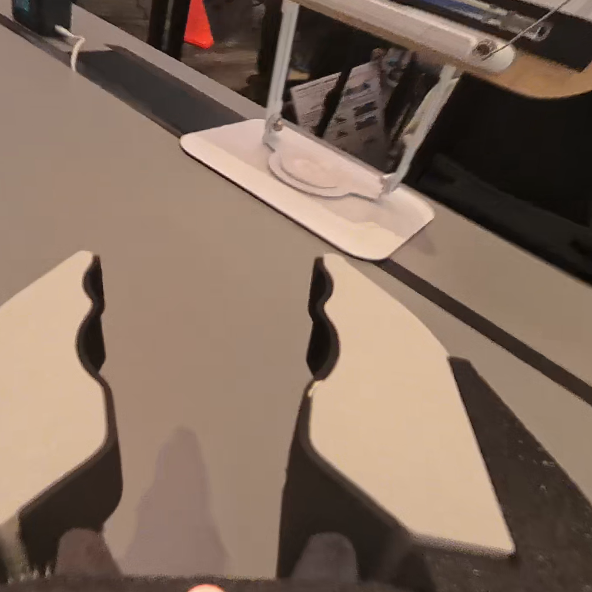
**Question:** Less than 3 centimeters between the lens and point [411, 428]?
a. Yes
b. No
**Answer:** b. No

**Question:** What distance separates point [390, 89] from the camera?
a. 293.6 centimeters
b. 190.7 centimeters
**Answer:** b. 190.7 centimeters

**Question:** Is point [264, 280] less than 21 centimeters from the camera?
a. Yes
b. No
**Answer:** b. No

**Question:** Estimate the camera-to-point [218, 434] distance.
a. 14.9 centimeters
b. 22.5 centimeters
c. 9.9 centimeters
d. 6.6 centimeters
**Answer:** b. 22.5 centimeters

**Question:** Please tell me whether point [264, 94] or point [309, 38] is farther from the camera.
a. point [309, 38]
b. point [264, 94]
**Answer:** b. point [264, 94]

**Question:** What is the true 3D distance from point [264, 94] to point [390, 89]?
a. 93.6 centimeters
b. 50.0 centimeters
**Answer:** a. 93.6 centimeters

